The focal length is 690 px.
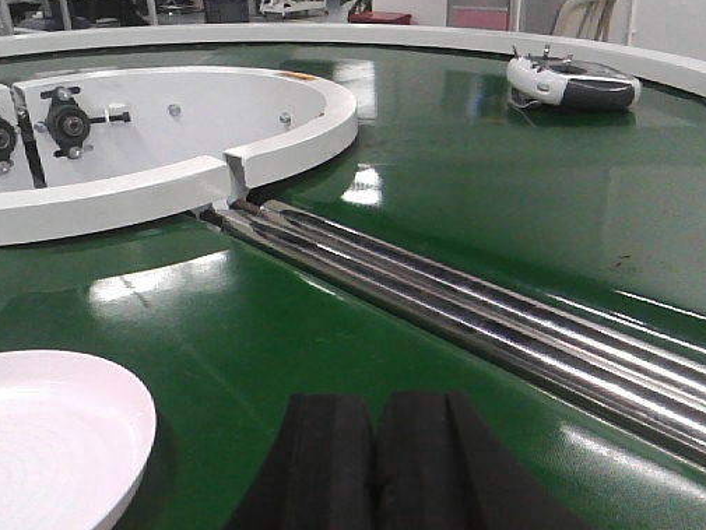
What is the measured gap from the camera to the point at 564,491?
312 mm

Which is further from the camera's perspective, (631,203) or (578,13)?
(578,13)

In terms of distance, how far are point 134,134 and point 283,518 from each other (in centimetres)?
109.7

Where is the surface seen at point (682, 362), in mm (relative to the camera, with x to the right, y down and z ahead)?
(190, 57, 397)

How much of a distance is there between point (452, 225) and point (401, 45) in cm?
98.9

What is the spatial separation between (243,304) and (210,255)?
0.09 metres

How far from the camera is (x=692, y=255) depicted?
0.53 m

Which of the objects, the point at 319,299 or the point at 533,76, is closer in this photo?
the point at 319,299

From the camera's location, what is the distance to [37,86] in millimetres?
1024

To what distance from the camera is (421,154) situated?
0.78 meters

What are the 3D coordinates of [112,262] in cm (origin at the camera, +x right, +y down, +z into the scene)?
(-18.8, -0.2, 55.1)

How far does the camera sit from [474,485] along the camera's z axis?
0.293 feet

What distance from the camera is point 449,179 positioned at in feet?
2.31

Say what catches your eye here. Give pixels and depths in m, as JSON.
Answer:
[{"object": "grey-white remote controller", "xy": [572, 81], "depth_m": 0.897}, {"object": "pinkish-white plate", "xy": [17, 459], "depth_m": 0.334}]

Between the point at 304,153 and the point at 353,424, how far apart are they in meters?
0.63

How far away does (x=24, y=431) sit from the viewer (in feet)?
1.15

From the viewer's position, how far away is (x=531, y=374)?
0.39 meters

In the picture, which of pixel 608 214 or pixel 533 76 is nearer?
pixel 608 214
